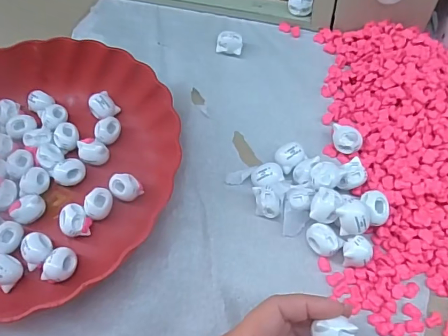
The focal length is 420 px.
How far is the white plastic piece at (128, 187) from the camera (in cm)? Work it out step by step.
Edge pixels: (108, 187), (142, 187)
Real size ~ 2.8 cm
Size in pixels = 142 - 108 = 34 px
Depth = focal length * real size / size in pixels = 420 * 2.8 / 34 = 34.6 cm
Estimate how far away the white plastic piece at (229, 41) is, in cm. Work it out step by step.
Edge pixels: (216, 44), (243, 44)
Real size ~ 2.7 cm
Size in pixels = 243 - 216 = 27 px
Depth = focal length * real size / size in pixels = 420 * 2.7 / 27 = 42.0 cm
